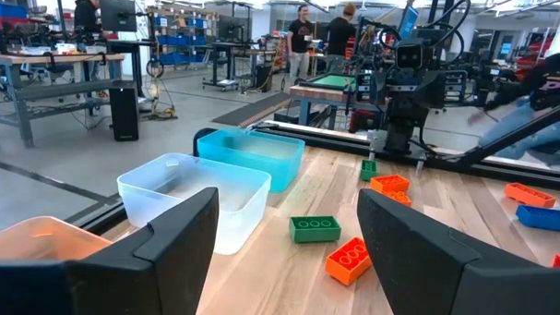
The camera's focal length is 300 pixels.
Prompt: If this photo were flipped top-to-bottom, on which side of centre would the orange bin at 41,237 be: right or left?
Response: left

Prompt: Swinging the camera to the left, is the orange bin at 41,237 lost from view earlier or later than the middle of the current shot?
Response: later

